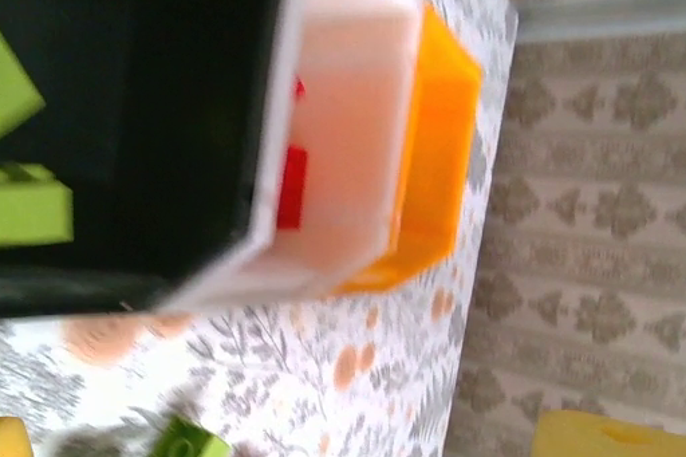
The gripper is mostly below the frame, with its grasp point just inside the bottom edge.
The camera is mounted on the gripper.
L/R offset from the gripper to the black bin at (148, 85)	Left by 5.5 centimetres
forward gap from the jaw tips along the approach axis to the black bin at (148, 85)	15.9 centimetres
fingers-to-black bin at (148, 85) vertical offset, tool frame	Up by 3.7 centimetres
